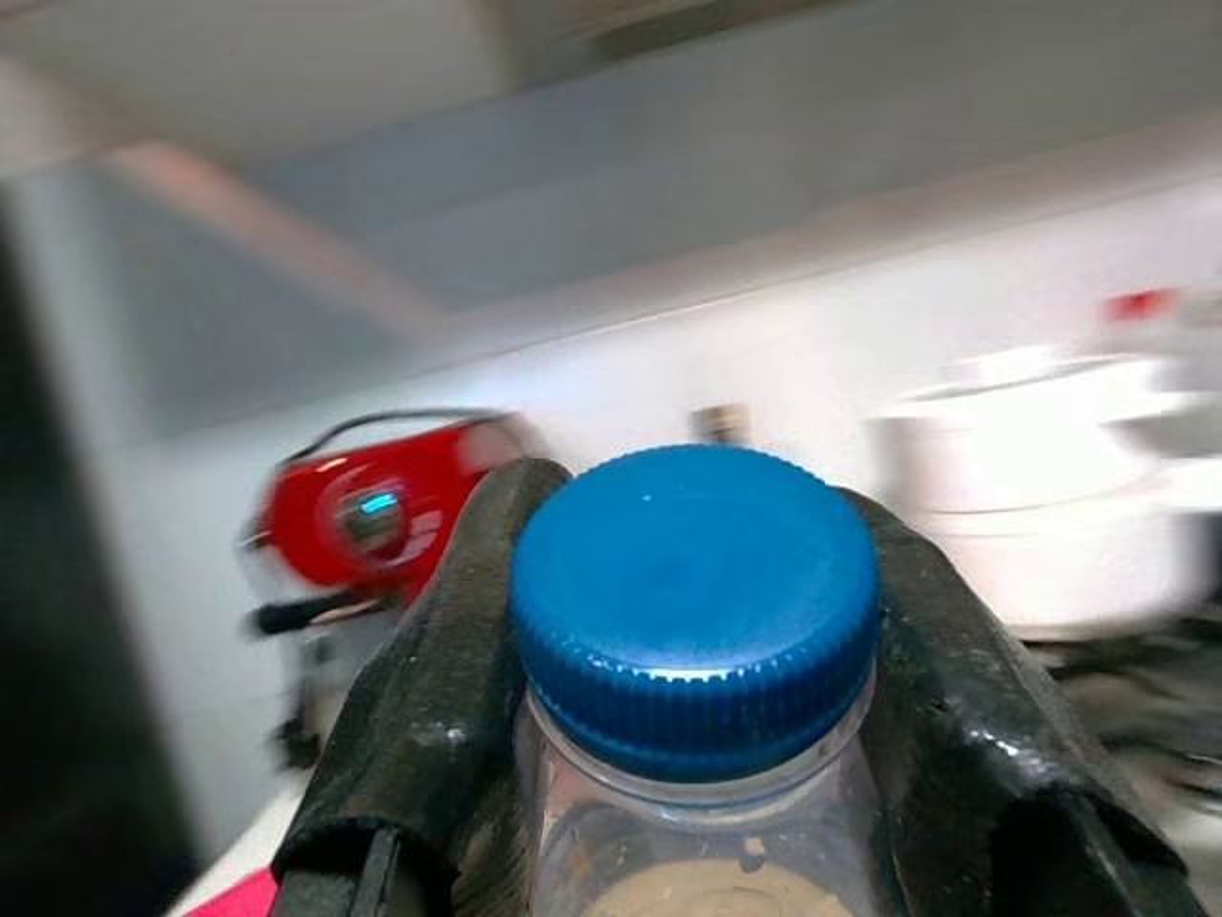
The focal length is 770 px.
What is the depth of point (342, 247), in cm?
78.3
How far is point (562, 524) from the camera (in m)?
0.068
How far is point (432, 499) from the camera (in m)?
0.544
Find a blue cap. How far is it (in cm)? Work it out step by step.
Pixel: (694, 593)
Edges: (514, 613), (875, 613)
Span in the image = 875 - 514 = 361 px
True span ~ 2.9 cm
Distance = focal length * true span / span in the image = 770 * 2.9 / 361 = 6.2 cm
